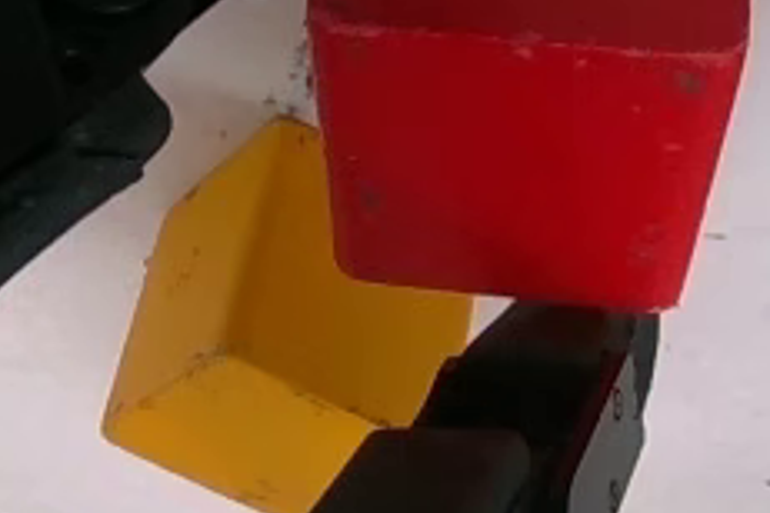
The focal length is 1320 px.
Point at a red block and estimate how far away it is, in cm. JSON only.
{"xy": [528, 21], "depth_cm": 13.7}
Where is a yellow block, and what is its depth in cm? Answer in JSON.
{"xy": [268, 358], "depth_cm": 20.7}
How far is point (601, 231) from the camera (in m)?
0.157
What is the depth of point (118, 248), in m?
0.277
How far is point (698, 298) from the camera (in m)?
0.249
